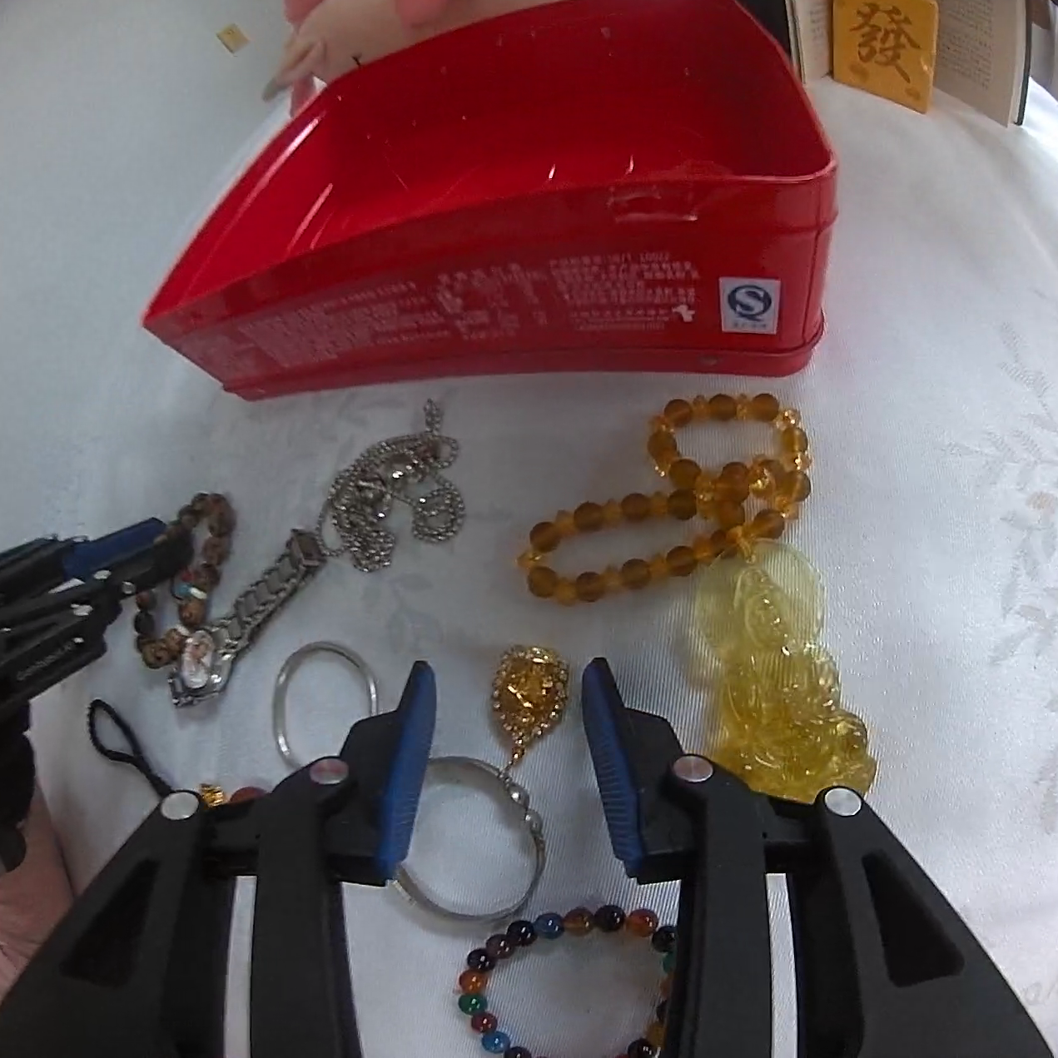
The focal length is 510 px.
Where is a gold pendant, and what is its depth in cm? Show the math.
Location: (529, 695)
Edges: (524, 753), (534, 646)
Size in the image = √((534 − 524)² + (753 − 646)²) = 107 px
Real size ≈ 2.9 cm
Depth = focal length × real size / size in the image = 510 × 2.9 / 107 = 13.8 cm
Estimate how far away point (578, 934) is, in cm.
10.0
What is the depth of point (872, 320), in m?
0.12
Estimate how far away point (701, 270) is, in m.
0.10
